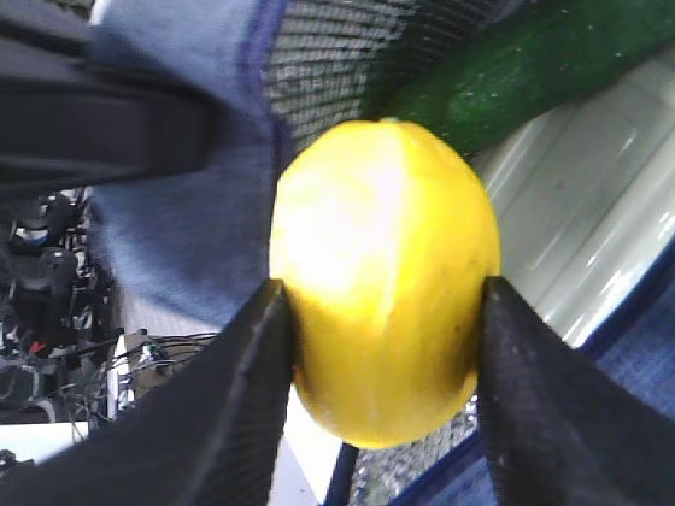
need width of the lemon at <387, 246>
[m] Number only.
0.036

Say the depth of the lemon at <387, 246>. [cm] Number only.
10.0

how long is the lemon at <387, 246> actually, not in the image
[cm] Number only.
6.0

